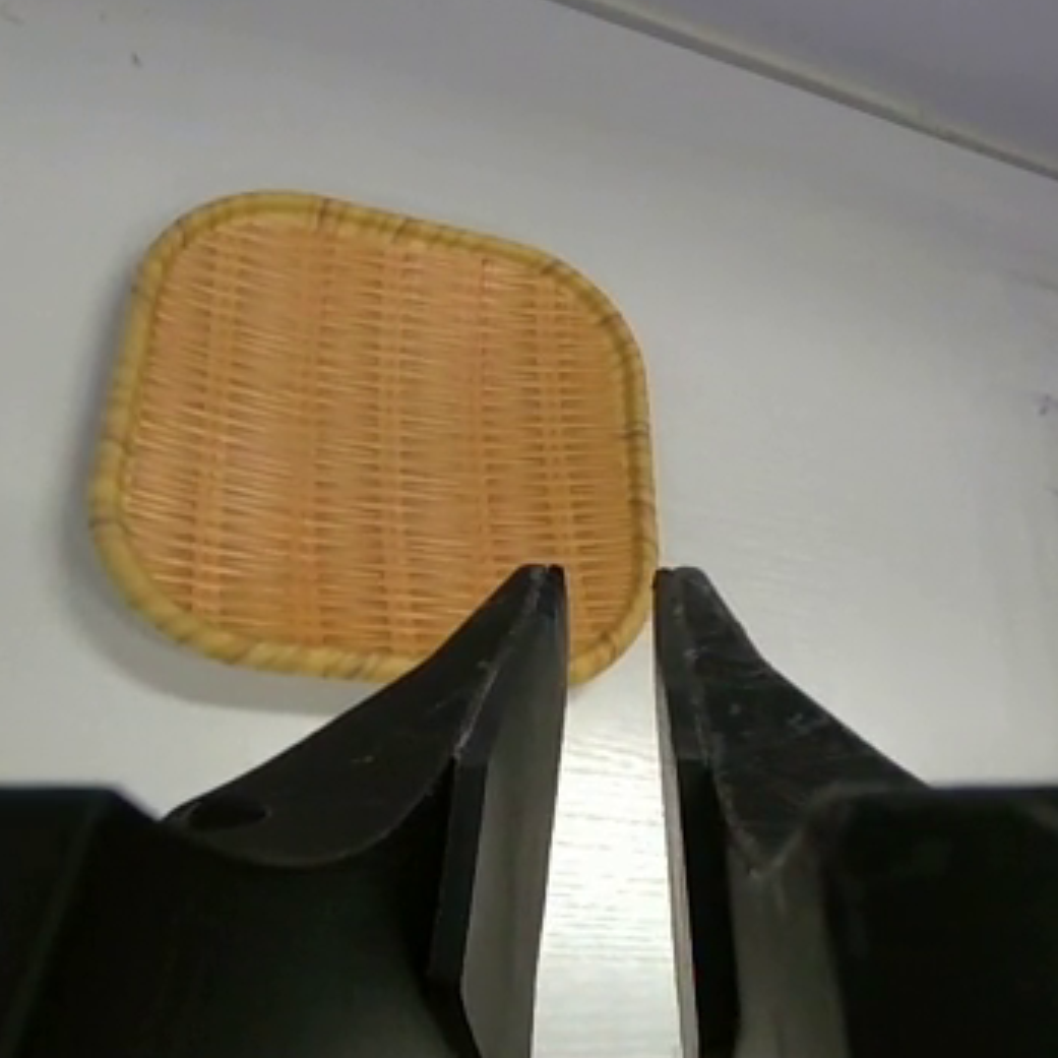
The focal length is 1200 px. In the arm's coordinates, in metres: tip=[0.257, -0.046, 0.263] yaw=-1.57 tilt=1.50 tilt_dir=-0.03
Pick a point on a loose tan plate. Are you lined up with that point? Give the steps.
Loose tan plate: pixel (376, 440)
Where the gripper would land if lowered vertically: (303, 970)
Error right in the picture ≈ -0.005 m (measured parallel to the ground, though from here the point appears right of the landing spot)
Error up in the picture ≈ 0.169 m
Picture right, in the arm's axes = (cos(yaw), sin(yaw)) = (cos(-1.57), sin(-1.57)) = (0.001, -1.000)
Picture up, in the arm's axes = (-sin(yaw), cos(yaw)) = (1.000, 0.001)
Move = error right * picture right + error up * picture up = -0.005 * (0.001, -1.000) + 0.169 * (1.000, 0.001) = (0.169, 0.005) m
Target = tip + move = (0.257, -0.046) + (0.169, 0.005) = (0.426, -0.041) m
Distance to move = sqrt(0.169^2 + 0.005^2) = 0.169 m
Lined up (within 0.02 m)? 0.169 >= 0.02, so no
